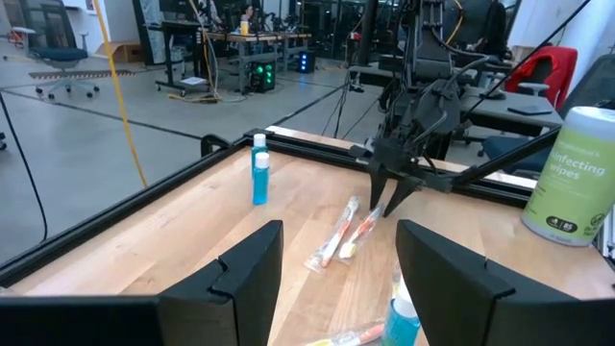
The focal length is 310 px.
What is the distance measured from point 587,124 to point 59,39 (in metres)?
5.86

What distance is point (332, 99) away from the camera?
5.17m

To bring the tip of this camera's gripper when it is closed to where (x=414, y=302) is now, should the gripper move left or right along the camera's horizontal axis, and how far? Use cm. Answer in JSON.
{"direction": "right", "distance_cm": 2.1}

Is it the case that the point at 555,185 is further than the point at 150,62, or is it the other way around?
the point at 150,62

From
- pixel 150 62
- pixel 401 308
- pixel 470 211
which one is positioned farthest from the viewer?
pixel 150 62

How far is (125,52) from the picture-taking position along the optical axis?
5835 millimetres

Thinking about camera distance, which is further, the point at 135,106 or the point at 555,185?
the point at 135,106

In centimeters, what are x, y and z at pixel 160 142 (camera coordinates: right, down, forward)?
(-145.6, -32.5, 302.8)

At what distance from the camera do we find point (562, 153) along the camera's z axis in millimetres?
496

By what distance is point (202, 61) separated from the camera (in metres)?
5.03

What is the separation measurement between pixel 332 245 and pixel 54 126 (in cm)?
384.0

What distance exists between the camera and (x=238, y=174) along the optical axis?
0.65 metres

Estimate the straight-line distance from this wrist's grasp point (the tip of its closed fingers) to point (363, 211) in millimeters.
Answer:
463

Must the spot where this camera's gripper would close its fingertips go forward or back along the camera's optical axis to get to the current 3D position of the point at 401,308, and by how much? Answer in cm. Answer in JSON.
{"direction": "forward", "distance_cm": 17.0}

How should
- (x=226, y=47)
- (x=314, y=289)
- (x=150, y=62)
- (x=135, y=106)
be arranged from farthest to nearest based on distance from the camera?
(x=150, y=62) > (x=226, y=47) > (x=135, y=106) > (x=314, y=289)

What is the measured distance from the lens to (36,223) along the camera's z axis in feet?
5.95

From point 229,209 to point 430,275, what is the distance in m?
0.48

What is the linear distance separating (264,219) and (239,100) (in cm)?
443.9

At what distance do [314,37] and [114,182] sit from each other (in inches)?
198.95

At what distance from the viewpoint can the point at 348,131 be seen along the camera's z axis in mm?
3635

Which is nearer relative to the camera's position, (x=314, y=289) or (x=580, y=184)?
(x=314, y=289)

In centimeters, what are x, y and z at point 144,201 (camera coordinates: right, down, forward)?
(-27.8, 4.3, 52.0)

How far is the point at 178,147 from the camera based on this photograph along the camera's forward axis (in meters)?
2.97

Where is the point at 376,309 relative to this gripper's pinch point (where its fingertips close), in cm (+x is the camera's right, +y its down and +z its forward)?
(6.9, 14.0, 26.0)

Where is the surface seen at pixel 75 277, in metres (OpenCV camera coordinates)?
(-0.285, 0.123, 0.374)

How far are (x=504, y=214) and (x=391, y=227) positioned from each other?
0.25m

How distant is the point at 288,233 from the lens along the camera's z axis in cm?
48.9
